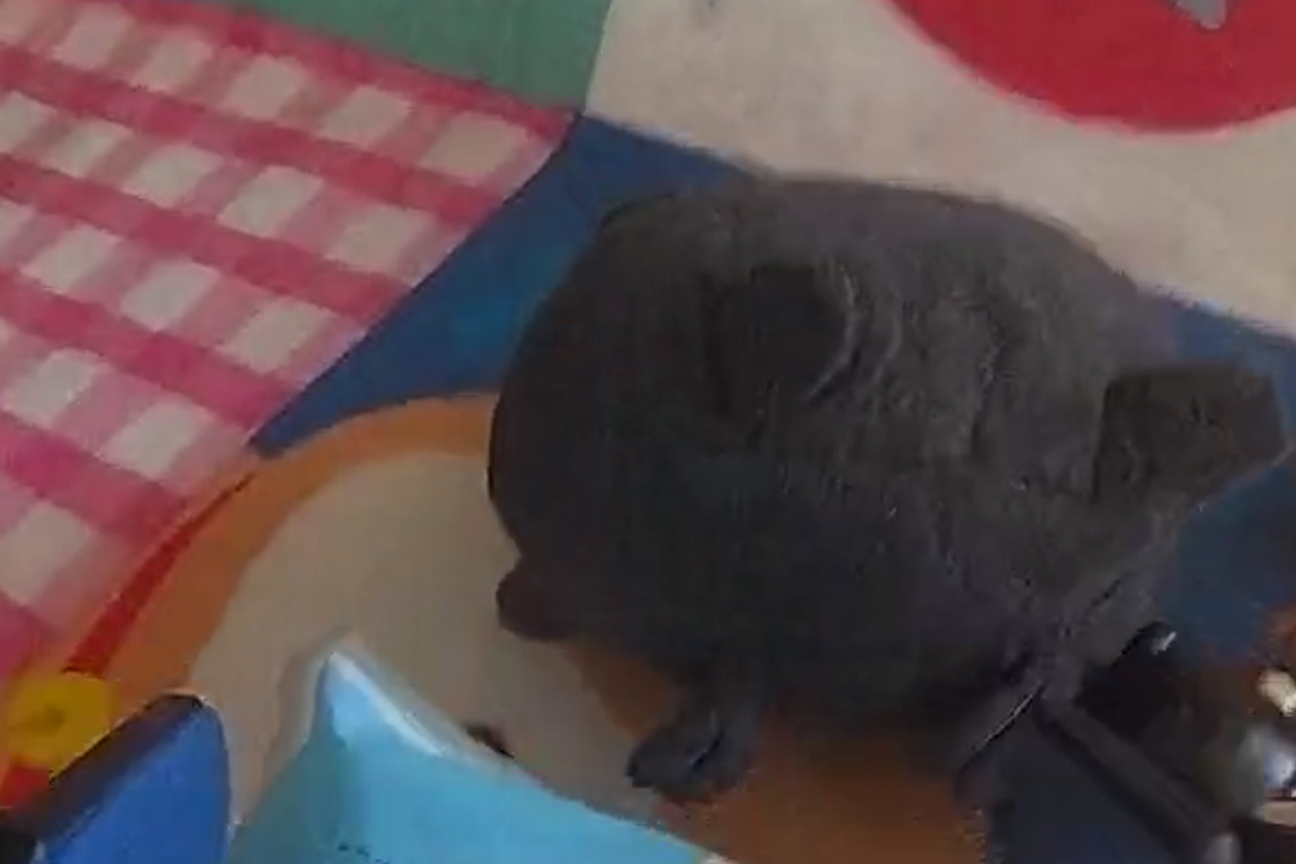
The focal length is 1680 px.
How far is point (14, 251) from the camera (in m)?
0.329
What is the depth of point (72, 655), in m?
0.241
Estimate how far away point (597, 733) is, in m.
0.225
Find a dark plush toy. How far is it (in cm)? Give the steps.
Location: (827, 449)
Edge pixels: (566, 277), (1077, 679)
Apparent span = √((1077 - 566)² + (679 - 277)²) = 650 px
True span ≈ 7.7 cm
Distance = focal length · true span / apparent span = 1680 · 7.7 / 650 = 19.9 cm
